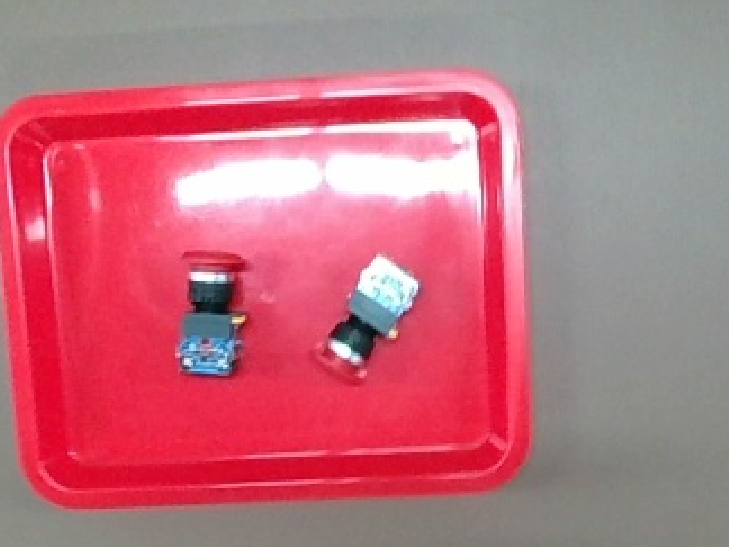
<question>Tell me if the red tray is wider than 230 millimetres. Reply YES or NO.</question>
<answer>YES</answer>
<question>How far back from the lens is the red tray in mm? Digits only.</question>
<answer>603</answer>
